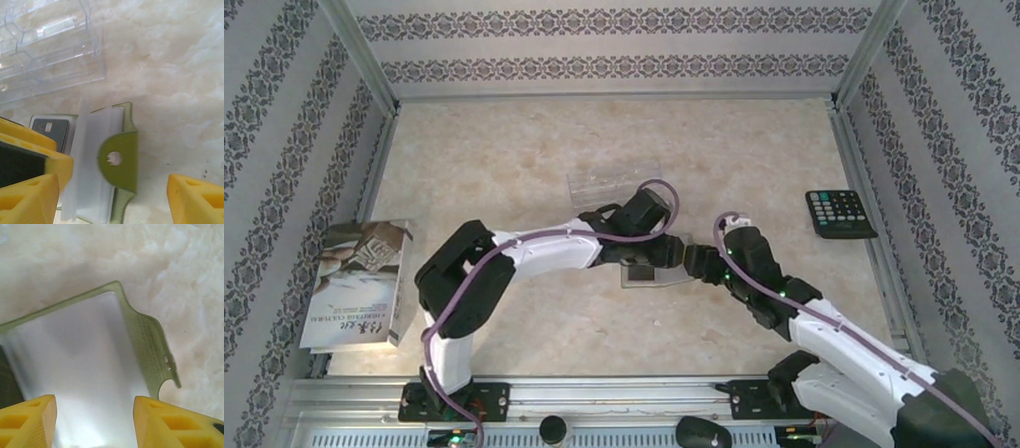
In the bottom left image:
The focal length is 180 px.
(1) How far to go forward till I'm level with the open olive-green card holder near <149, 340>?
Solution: 91 mm
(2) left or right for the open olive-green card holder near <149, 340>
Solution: Right
